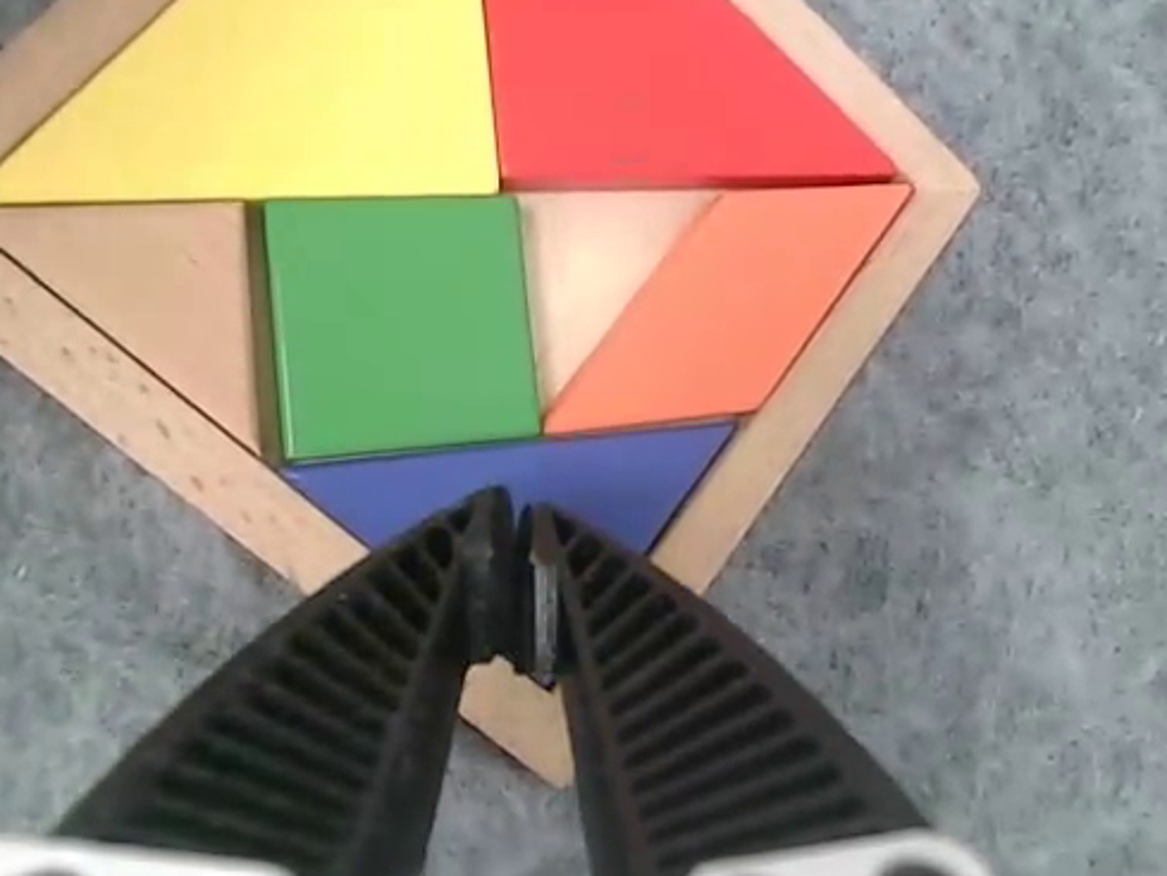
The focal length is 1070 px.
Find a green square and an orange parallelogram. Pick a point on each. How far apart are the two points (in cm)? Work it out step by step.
Green square: at (397, 321), depth ≈ 15.1 cm
Orange parallelogram: at (731, 294), depth ≈ 16.9 cm
Gap across the image ≈ 5.0 cm
Depth gap = 16.9 - 15.1 = 1.8 cm
Straight-line distance = √(gap across the image² + depth gap²) = √(5.0² + 1.8²) = 5.3 cm
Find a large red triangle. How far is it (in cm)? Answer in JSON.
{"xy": [624, 48], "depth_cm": 16.8}
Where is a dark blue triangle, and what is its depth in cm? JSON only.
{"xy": [530, 476], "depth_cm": 15.6}
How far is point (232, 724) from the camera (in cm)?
8.9
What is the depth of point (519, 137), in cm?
16.1
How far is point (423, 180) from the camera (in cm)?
15.5
